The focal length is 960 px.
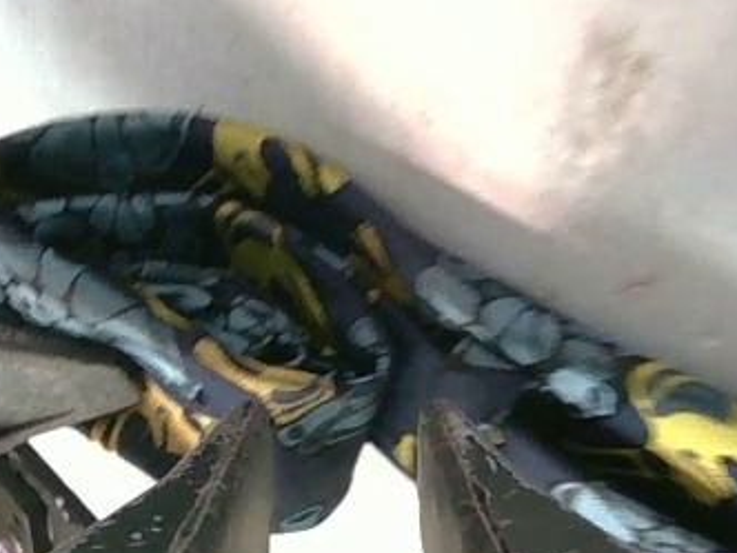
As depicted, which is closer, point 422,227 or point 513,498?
point 513,498

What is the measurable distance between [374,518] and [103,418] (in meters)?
0.070

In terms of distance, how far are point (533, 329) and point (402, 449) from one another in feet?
0.135

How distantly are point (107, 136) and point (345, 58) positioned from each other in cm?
4.8

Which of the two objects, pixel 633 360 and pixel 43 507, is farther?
pixel 43 507

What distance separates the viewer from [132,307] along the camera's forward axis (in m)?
0.171

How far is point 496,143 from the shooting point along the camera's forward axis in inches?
6.06

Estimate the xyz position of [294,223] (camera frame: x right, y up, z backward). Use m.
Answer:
(-0.014, 0.010, -0.183)

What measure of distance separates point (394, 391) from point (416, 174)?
3.9 centimetres

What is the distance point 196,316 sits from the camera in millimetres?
176

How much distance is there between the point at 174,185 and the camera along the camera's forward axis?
0.613ft

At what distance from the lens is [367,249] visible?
0.171 m

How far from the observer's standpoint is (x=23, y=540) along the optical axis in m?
0.417

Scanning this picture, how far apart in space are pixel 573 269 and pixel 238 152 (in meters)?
0.068

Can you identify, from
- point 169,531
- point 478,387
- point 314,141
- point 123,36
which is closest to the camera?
point 169,531

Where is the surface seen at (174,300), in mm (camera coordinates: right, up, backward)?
(-37, -5, -179)

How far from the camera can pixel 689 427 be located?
13.6 cm

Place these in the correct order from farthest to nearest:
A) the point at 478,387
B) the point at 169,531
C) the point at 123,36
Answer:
the point at 123,36 → the point at 478,387 → the point at 169,531

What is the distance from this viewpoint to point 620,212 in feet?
0.469

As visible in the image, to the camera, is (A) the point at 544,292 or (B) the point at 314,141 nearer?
(A) the point at 544,292

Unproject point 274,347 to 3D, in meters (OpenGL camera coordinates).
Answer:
(-0.017, -0.013, -0.174)

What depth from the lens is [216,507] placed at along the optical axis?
0.319 ft

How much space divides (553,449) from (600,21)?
0.066 m
